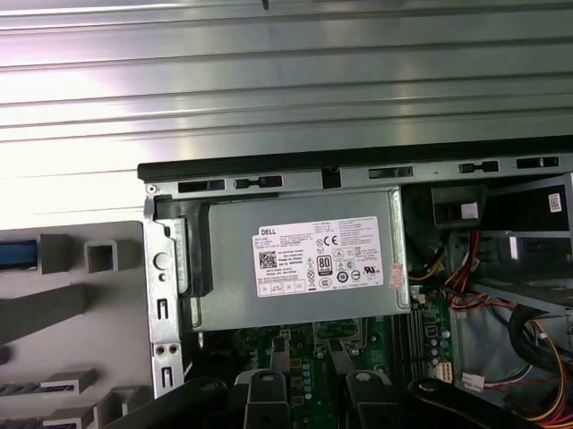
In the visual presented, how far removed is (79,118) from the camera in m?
0.372

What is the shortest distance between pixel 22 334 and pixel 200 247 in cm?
18.2

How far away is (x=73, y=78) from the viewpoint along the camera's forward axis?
14.69 inches

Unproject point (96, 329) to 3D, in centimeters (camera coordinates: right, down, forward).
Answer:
(-19.4, 11.3, 35.8)

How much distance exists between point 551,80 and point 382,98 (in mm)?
194

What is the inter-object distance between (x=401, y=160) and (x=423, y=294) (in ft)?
0.625

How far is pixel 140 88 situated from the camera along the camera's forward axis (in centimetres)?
37.5

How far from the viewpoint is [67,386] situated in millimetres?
335

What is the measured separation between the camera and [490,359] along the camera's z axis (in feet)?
1.224

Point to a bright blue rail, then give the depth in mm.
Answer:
(18,253), 302 mm

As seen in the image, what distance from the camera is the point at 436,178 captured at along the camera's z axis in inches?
8.31

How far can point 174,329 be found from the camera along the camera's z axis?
19.7 centimetres

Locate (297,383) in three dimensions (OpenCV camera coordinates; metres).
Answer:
(0.011, 0.162, 0.347)

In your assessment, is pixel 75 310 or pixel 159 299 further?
pixel 75 310

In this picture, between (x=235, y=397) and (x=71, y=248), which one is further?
(x=71, y=248)

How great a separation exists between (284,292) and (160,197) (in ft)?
0.301

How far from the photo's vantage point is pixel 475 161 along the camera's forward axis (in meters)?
0.212

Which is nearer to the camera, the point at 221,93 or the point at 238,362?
the point at 238,362
